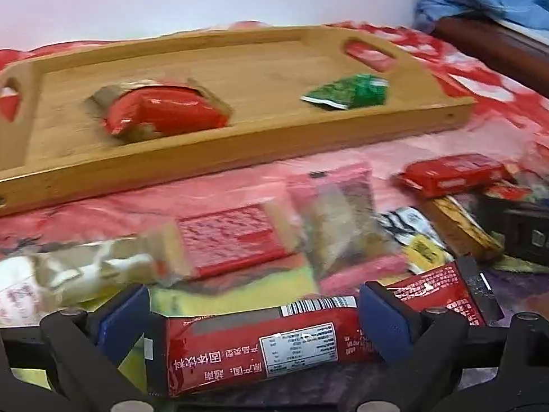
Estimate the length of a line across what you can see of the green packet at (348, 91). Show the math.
True size ≈ 6.8 cm
Edge pixels: (301, 98), (387, 87)
Size in pixels = √((387 - 301)² + (98 - 87)²) = 87 px
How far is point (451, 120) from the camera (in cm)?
30.9
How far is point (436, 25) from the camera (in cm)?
67.3
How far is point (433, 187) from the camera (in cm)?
22.9
